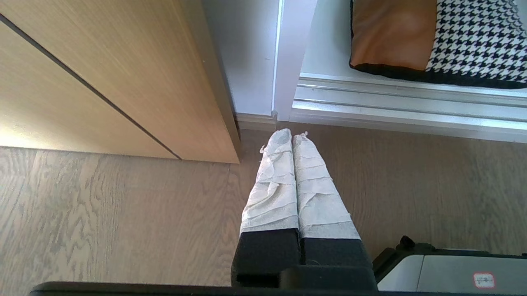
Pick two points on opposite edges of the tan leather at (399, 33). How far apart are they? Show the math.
True span ≈ 18.0 cm
Edge pixels: (353, 31), (434, 35)
Span in pixels = sqrt((434 - 353)^2 + (35 - 31)^2) = 81 px
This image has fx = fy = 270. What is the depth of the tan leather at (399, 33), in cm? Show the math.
Distance from the camera = focal length * true span / span in pixels = 270 * 18.0 / 81 = 60.0 cm
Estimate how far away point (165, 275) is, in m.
0.653
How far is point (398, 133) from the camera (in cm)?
76.3
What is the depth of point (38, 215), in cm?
68.6
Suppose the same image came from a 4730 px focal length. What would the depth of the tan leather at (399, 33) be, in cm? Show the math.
Distance from the camera = focal length * true span / span in pixels = 4730 * 18.0 / 81 = 1051.1 cm
